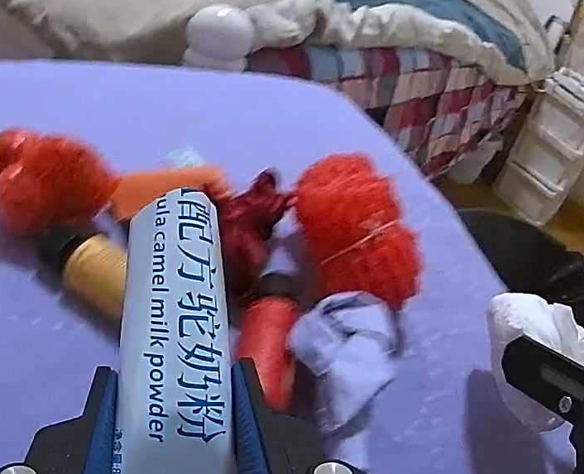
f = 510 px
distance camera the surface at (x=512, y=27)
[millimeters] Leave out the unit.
1512
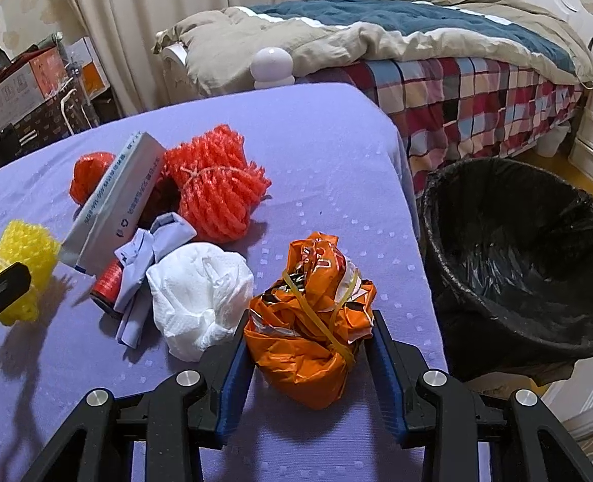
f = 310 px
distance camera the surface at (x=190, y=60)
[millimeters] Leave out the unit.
579
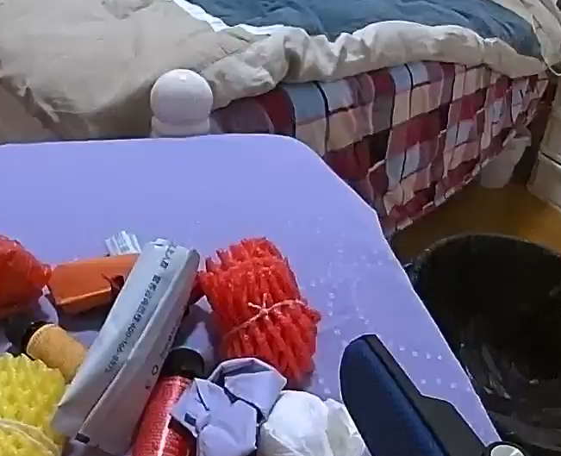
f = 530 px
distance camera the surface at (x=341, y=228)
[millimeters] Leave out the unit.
374
